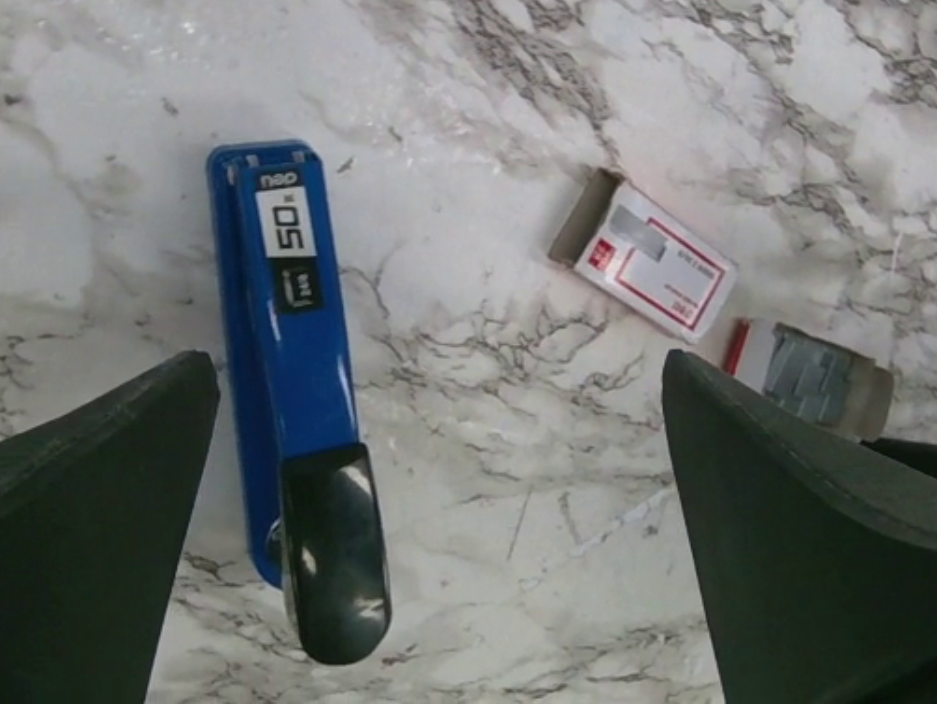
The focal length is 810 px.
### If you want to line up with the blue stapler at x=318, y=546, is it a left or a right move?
left

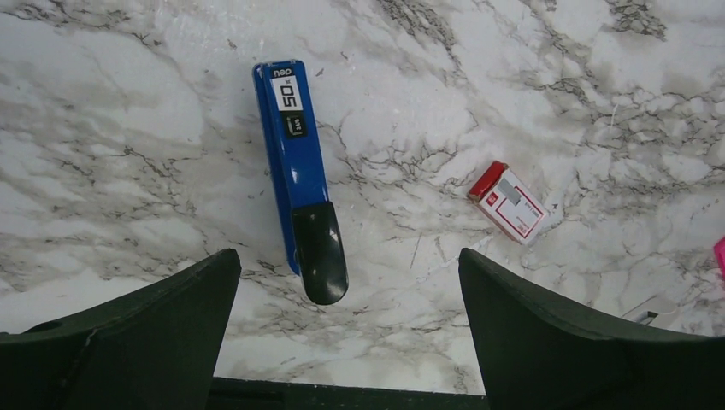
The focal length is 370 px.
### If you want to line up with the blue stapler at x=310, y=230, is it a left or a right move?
left

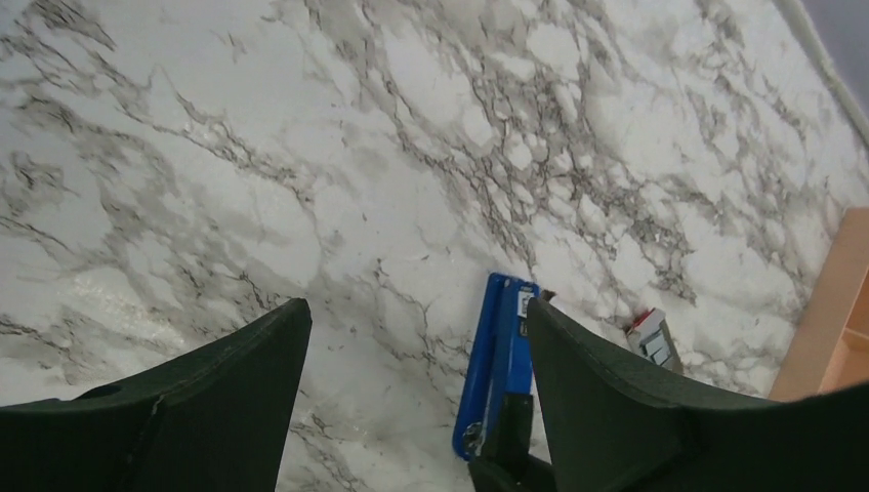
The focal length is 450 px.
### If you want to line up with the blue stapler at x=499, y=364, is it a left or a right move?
right

